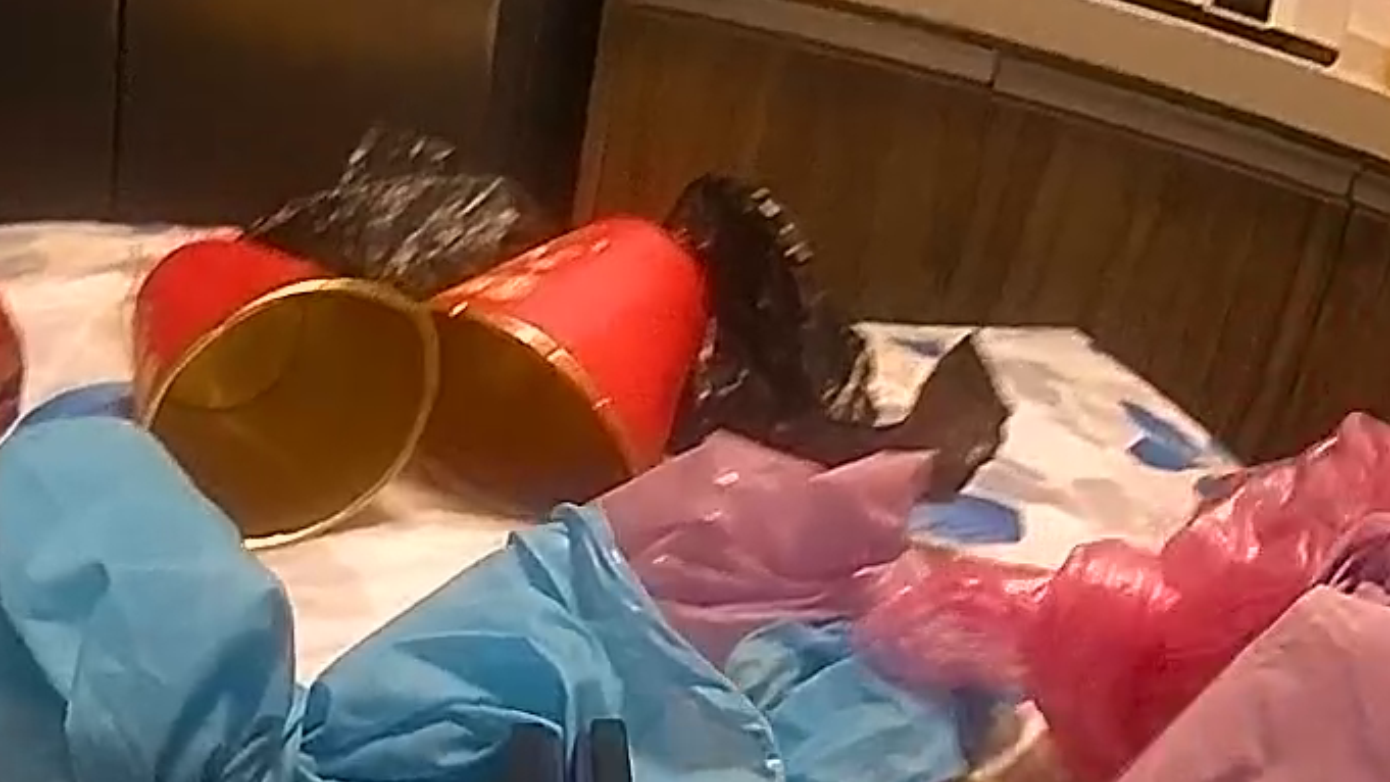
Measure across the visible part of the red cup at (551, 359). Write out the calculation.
Real size ≈ 7.2 cm
Endpoints: (439, 349), (690, 372)
Apparent size = √((690 − 439)² + (372 − 349)²) = 252 px
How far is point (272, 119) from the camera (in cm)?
98.4
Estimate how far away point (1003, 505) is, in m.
0.395
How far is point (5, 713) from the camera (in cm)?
13.4
